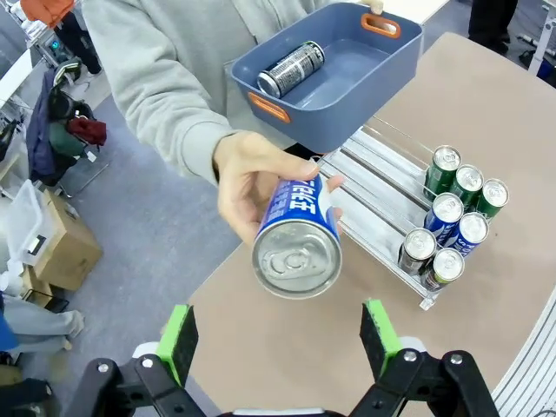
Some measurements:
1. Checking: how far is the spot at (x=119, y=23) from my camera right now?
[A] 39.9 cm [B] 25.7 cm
[A] 39.9 cm
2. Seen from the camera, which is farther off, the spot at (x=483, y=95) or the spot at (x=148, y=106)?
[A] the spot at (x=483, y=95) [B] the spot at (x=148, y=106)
[A] the spot at (x=483, y=95)
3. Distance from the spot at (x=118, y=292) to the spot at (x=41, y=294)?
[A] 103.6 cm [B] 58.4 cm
[B] 58.4 cm
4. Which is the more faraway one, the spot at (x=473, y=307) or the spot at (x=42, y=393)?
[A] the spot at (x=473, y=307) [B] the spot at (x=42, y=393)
[B] the spot at (x=42, y=393)
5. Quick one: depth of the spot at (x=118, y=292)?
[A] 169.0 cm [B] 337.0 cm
[A] 169.0 cm
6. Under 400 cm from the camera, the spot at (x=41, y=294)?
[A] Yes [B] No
[A] Yes
